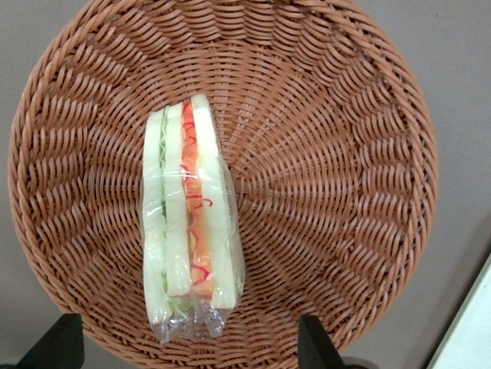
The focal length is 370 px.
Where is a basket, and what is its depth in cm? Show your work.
Pixel: (324, 122)
Opposite edges: (8, 177), (436, 177)
Size in the image = 436 − 8 = 428 px
Actual size ≈ 28.8 cm
Distance = focal length × actual size / size in the image = 370 × 28.8 / 428 = 24.9 cm
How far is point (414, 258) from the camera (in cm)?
25.1
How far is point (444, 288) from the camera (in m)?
0.32
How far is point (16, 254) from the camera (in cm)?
32.5
